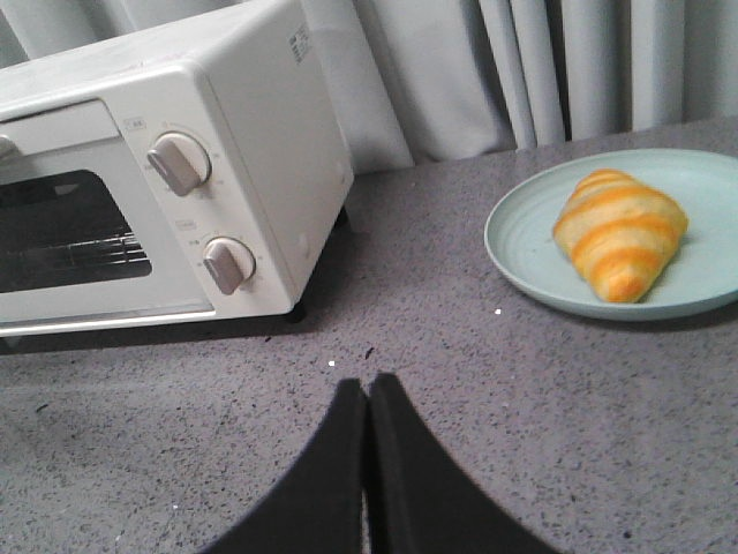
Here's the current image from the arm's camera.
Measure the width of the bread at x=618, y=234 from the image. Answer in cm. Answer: 8.3 centimetres.
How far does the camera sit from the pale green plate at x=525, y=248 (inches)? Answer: 17.4 inches.
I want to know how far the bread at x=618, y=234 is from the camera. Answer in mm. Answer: 361 millimetres.
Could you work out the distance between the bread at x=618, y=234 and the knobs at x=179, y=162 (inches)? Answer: 10.9 inches.
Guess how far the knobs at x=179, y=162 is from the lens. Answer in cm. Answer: 34.4 centimetres.
